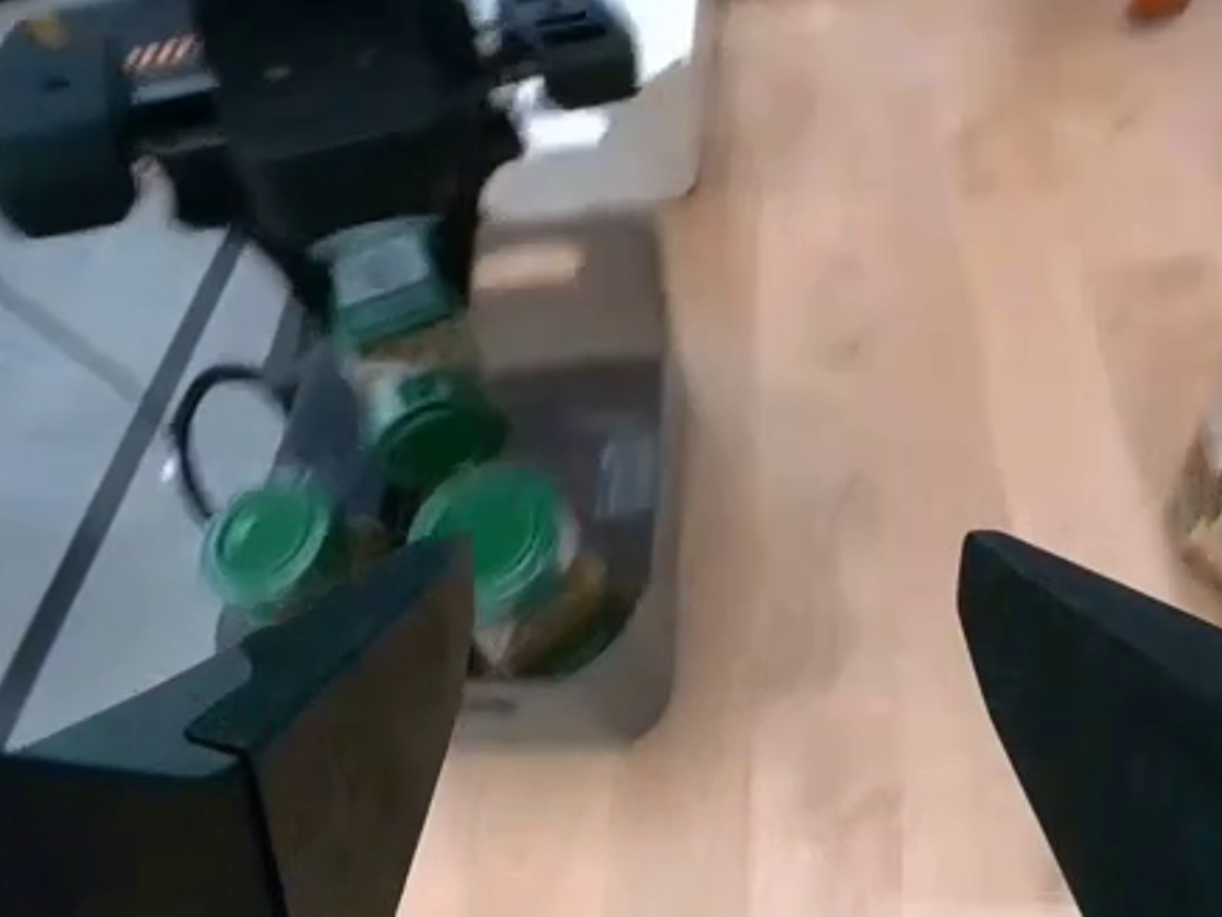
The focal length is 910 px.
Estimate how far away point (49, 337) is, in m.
1.99
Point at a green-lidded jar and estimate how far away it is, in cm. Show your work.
Pixel: (497, 508)
Edge pixels: (462, 475), (563, 646)
Span in the image = sqrt((563 - 462)**2 + (646 - 475)**2) = 199 px
Physical span ~ 5.6 cm
Depth = focal length * physical span / span in the image = 910 * 5.6 / 199 = 25.6 cm
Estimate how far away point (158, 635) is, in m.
1.45
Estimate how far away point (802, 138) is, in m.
0.49
